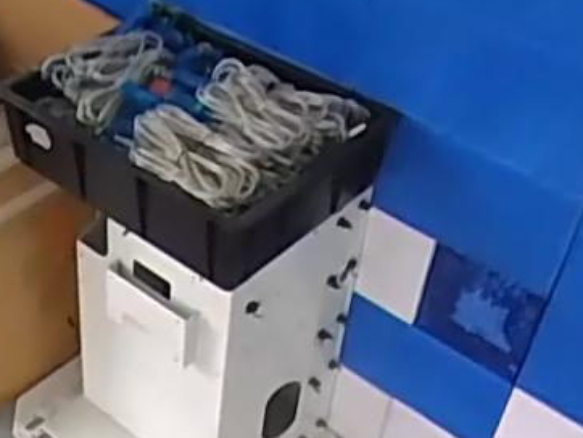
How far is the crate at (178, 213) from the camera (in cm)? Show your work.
Edge pixels: (19, 76), (330, 218)
Actual span ~ 40.5 cm
Apparent span = sqrt((330 - 19)**2 + (218 - 76)**2) = 342 px
Focal length ~ 960 px
Depth = focal length * actual span / apparent span = 960 * 40.5 / 342 = 113.7 cm
